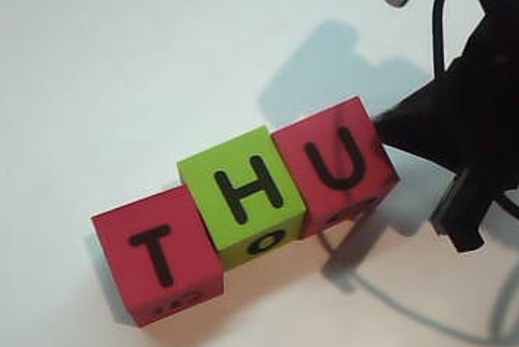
Teleop here, how wide is the red block located at (x=162, y=257) so I can set the jaws? 5cm.
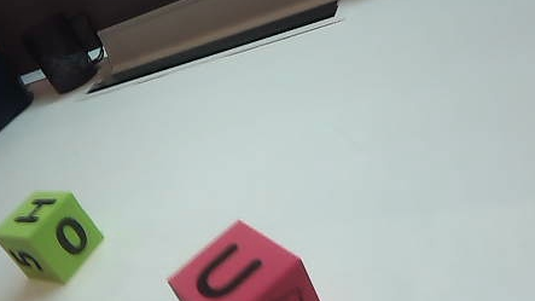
Teleop here, how wide is the lime green block located at (x=48, y=235) so I can set the jaws? 7cm.
